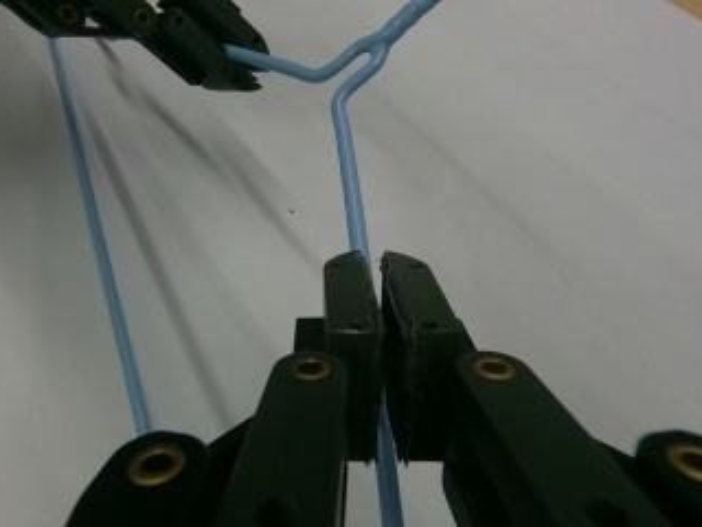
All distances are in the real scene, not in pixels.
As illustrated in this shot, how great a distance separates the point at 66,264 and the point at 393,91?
0.172 metres

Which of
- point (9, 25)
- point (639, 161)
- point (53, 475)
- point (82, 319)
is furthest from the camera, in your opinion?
point (9, 25)

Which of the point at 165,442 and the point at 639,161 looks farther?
the point at 639,161

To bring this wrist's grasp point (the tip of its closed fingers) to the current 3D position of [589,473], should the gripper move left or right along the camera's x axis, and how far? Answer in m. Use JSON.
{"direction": "right", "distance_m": 0.022}

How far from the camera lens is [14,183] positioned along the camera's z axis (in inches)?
8.08

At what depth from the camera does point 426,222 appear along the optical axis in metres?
0.205

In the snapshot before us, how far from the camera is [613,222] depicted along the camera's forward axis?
20.9 cm

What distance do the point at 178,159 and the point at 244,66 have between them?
2.50 inches

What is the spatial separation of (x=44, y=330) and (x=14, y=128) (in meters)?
0.113

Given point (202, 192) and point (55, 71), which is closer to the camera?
point (202, 192)

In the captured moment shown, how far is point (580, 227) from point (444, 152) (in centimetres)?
6.8

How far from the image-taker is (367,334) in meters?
0.074

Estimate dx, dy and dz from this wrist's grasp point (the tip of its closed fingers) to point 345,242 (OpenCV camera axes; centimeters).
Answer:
(-0.6, -1.5, 8.6)

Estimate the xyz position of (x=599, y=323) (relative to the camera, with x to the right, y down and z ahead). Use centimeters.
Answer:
(9.5, 2.3, 18.5)

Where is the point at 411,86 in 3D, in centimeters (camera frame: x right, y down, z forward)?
(3.1, -9.1, 24.7)

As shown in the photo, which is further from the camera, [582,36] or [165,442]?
[582,36]

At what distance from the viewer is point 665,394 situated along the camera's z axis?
0.566 ft

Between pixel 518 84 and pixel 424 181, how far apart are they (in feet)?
0.280

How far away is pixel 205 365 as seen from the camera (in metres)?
0.170

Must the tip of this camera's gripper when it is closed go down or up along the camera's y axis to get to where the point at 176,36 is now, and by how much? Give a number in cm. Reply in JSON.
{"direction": "up", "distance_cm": 8.2}

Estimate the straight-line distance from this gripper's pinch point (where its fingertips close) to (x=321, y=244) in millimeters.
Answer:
87

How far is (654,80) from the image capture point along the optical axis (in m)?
0.256

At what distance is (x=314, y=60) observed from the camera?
0.834 ft

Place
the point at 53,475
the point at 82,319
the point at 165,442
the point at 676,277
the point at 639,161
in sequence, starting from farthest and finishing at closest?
the point at 639,161 > the point at 676,277 > the point at 82,319 > the point at 53,475 > the point at 165,442

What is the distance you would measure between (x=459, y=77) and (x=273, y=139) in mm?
105

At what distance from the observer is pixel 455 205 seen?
21.0 centimetres

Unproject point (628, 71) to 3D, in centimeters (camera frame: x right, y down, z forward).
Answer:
(14.8, -10.2, 25.9)
